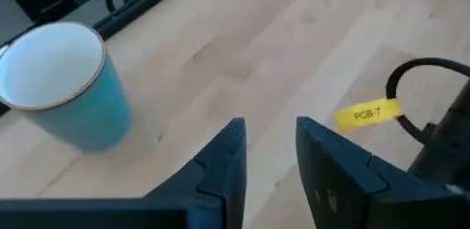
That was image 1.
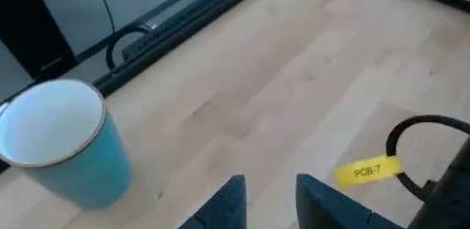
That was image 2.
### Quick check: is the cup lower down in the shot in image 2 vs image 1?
Yes

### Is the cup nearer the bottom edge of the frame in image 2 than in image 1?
Yes

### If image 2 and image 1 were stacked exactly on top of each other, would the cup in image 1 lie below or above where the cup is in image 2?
Above

